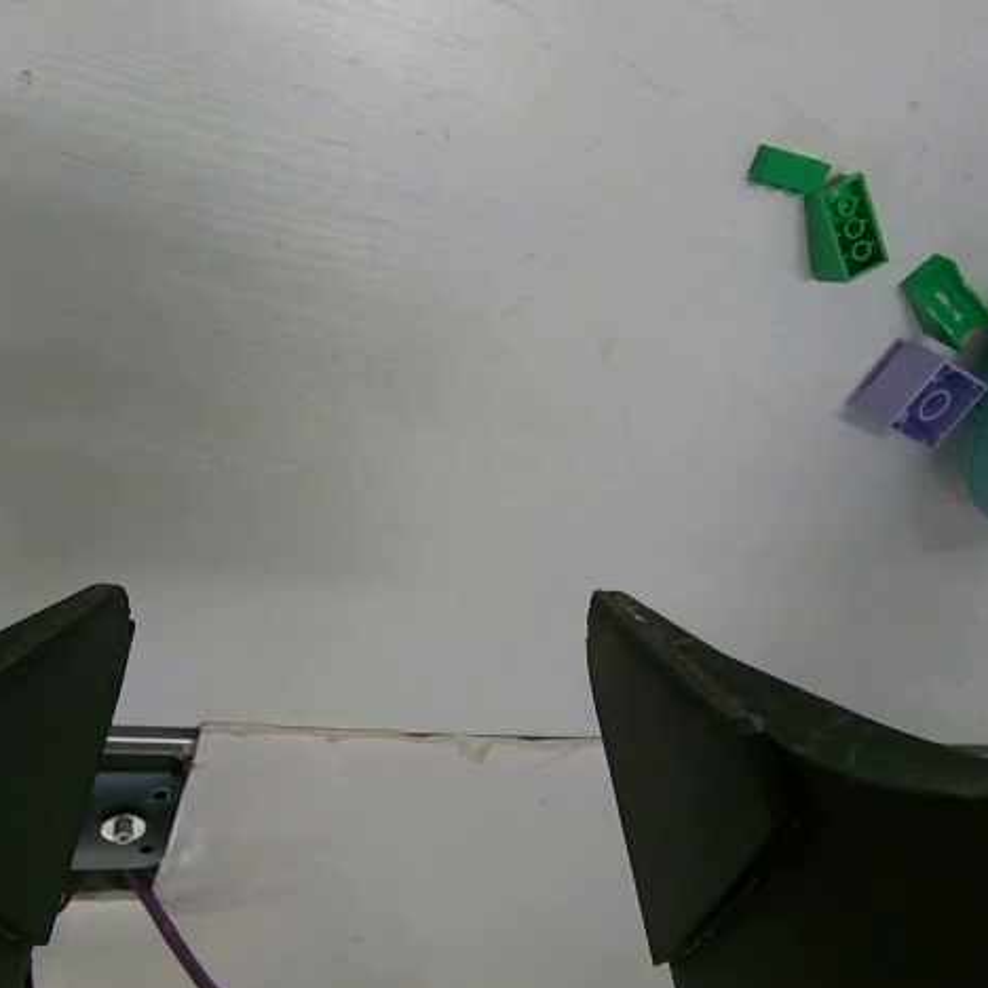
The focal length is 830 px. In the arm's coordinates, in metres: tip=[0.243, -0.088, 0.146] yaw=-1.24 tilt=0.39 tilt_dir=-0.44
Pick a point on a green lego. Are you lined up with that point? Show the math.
Green lego: at (847, 248)
Where the gripper would land: (249, 324)
Error right in the picture ≈ 0.201 m
Error up in the picture ≈ 0.013 m
Picture right, in the arm's axes = (cos(yaw), sin(yaw)) = (cos(-1.24), sin(-1.24)) = (0.325, -0.946)
Picture up, in the arm's axes = (-sin(yaw), cos(yaw)) = (0.946, 0.325)
Move = error right · picture right + error up · picture up = 0.201 · (0.325, -0.946) + 0.013 · (0.946, 0.325) = (0.078, -0.186) m
Goal = tip + move = (0.243, -0.088) + (0.078, -0.186) = (0.321, -0.274) m
Length of the move = √(0.078² + (-0.186)²) = 0.202 m
Lined up (within 0.02 m)? 0.202 ≥ 0.02, so no
